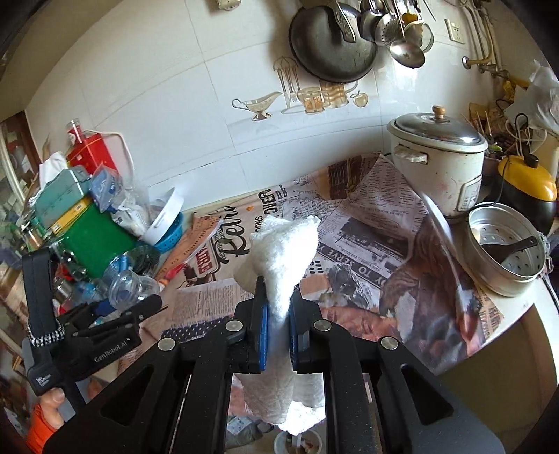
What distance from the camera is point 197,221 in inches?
24.16

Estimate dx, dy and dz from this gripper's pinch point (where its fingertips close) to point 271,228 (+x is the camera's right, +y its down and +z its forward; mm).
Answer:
(-3, -38, 10)

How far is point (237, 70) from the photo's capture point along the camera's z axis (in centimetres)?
40.9

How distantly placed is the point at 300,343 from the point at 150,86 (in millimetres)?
639

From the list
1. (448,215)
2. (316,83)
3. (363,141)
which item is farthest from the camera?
(363,141)

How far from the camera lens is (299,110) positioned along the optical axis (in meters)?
0.48

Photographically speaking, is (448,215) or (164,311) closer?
(448,215)

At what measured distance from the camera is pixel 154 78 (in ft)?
1.29

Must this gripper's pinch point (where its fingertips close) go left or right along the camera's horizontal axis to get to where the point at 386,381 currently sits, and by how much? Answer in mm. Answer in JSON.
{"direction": "right", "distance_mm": 32}

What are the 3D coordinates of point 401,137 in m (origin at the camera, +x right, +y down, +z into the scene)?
(0.245, -0.180, 0.332)

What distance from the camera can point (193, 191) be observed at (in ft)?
1.99

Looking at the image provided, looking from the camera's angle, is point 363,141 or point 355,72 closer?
point 355,72

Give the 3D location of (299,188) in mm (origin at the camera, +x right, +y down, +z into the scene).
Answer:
(73, -120, 596)

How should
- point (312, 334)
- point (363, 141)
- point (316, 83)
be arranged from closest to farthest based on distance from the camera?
1. point (312, 334)
2. point (316, 83)
3. point (363, 141)

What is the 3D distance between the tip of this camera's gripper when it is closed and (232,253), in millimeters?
374

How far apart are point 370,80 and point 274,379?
0.62 metres

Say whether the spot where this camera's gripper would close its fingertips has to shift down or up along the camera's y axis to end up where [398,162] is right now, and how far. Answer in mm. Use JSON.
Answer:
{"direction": "up", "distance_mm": 181}

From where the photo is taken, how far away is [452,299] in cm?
24.2

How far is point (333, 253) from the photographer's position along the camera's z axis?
413mm

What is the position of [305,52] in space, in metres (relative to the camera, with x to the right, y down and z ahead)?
(0.067, -0.386, 0.342)

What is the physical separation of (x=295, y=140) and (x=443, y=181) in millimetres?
377

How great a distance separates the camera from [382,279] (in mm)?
332

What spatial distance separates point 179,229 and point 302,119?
0.45m

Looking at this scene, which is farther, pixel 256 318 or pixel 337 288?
pixel 337 288

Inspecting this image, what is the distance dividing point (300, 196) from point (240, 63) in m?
0.40

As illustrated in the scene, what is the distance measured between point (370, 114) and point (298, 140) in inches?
8.47

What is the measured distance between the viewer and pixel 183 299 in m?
0.41
